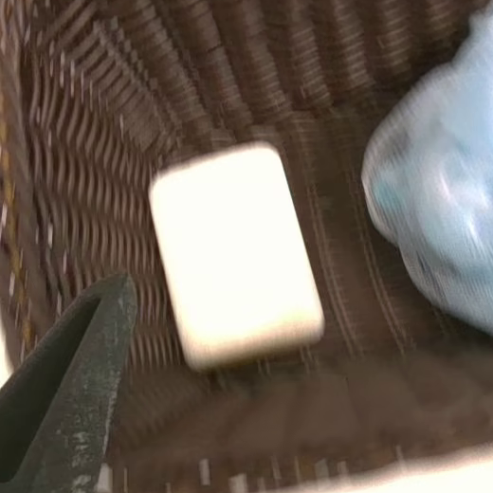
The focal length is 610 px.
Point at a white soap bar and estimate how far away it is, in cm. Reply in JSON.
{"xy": [233, 253], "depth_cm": 28.0}
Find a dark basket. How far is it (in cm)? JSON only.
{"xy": [154, 66], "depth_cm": 26.6}
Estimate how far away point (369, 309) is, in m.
0.282
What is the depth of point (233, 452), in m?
0.185
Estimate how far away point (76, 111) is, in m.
0.241
